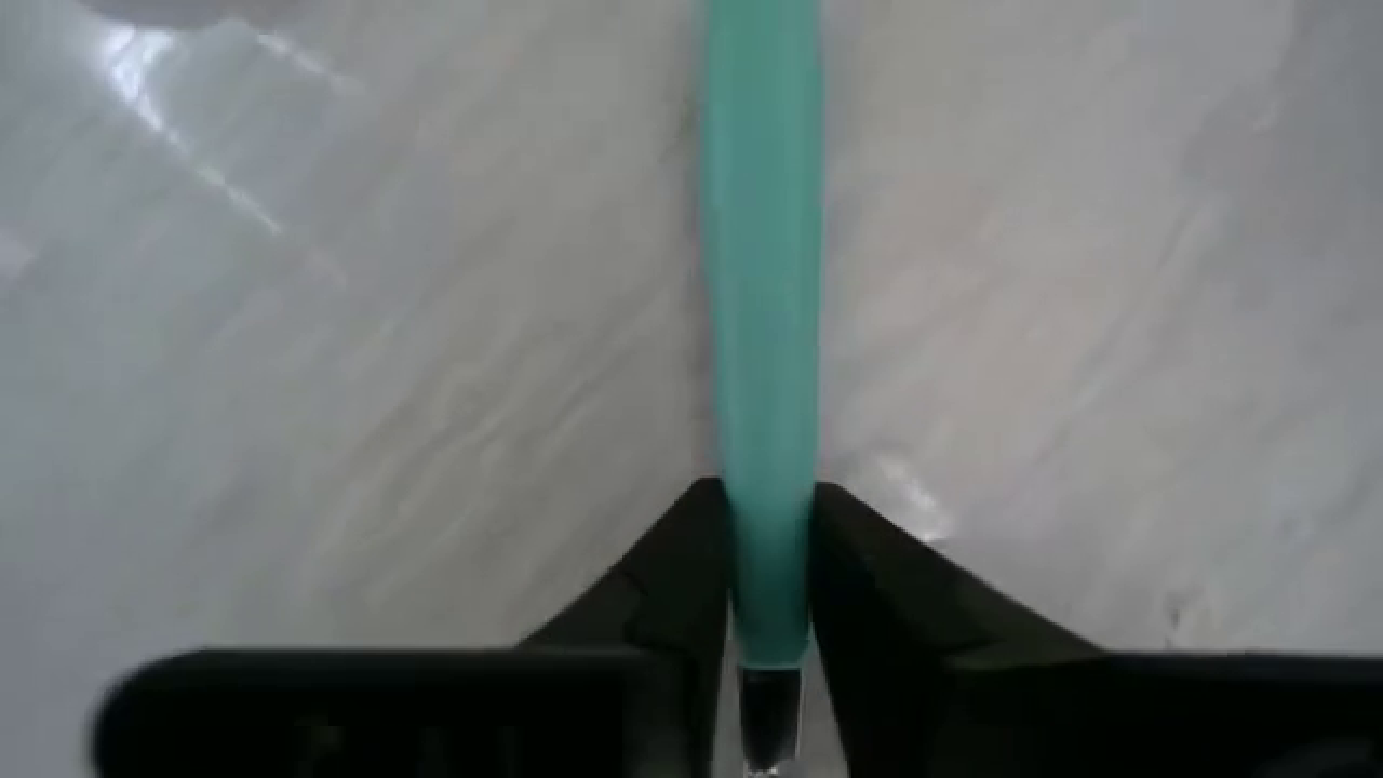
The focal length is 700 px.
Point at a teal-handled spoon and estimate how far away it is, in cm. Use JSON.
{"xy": [759, 325], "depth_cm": 8.8}
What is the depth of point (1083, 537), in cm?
9.9
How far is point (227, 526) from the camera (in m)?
0.092
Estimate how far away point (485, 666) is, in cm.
3.5
